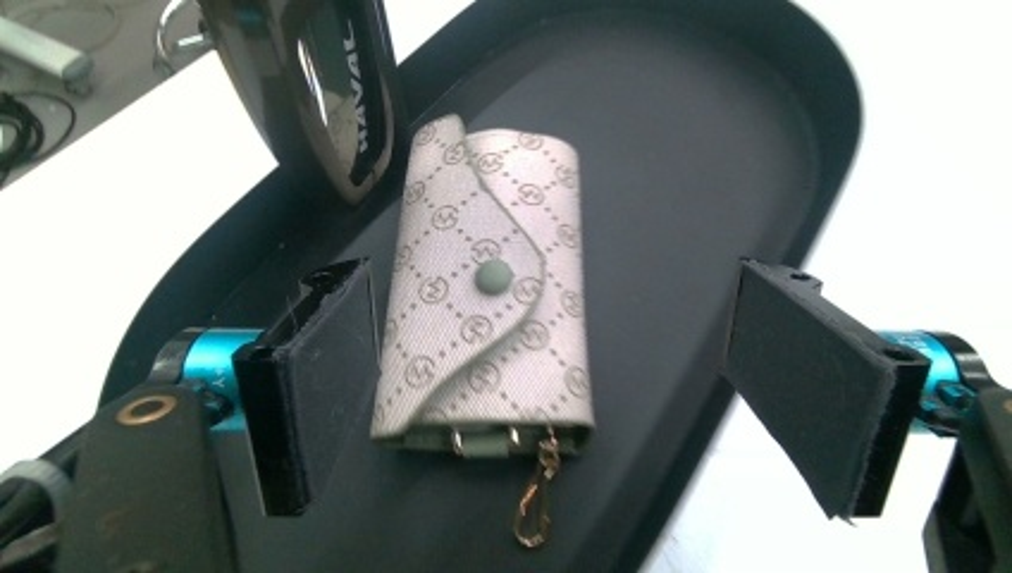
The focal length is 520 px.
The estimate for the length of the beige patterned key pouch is 10.2 cm.
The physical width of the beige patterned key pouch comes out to 5.6 cm.
